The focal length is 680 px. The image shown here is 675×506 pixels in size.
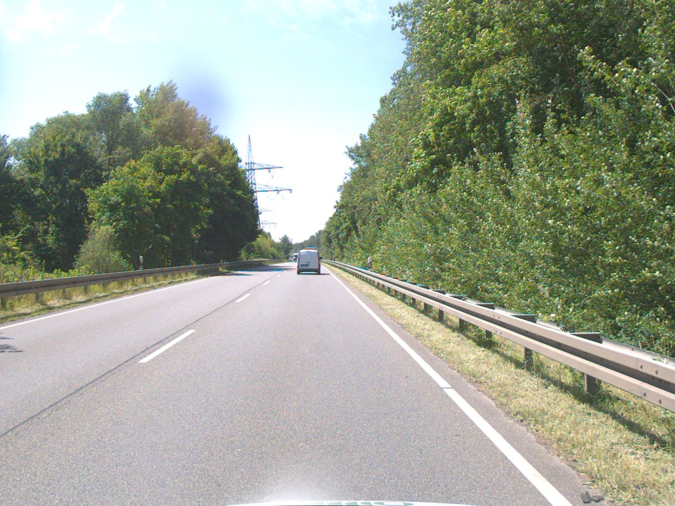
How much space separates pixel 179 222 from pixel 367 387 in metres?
43.5

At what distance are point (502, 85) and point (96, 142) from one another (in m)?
52.3

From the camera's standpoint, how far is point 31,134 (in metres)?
63.1

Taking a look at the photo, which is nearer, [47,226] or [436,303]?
[436,303]

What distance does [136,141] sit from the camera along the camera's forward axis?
211 feet

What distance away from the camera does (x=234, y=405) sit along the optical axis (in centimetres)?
683

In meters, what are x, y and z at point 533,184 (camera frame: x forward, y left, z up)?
(12.24, -3.49, 1.16)

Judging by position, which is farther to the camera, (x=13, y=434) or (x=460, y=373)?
(x=460, y=373)

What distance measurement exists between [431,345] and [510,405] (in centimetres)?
419

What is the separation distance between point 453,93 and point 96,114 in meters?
49.3

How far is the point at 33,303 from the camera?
18232 millimetres

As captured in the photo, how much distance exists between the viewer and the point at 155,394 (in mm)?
7421

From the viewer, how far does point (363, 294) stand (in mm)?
25137

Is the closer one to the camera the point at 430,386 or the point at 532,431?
the point at 532,431

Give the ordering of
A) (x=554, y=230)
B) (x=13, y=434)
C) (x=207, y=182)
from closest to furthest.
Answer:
(x=13, y=434), (x=554, y=230), (x=207, y=182)

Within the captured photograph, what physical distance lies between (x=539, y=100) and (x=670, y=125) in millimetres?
7784

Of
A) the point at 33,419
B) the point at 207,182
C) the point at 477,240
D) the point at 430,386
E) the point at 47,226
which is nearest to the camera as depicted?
the point at 33,419

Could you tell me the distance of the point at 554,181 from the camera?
37.9 feet

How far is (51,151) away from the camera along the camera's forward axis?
58.1 m

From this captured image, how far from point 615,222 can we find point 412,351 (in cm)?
369

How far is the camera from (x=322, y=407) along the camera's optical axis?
268 inches

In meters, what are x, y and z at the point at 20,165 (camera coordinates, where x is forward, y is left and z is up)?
(64.14, 30.14, 7.88)

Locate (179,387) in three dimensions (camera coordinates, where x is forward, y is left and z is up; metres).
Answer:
(7.78, 1.82, -1.47)
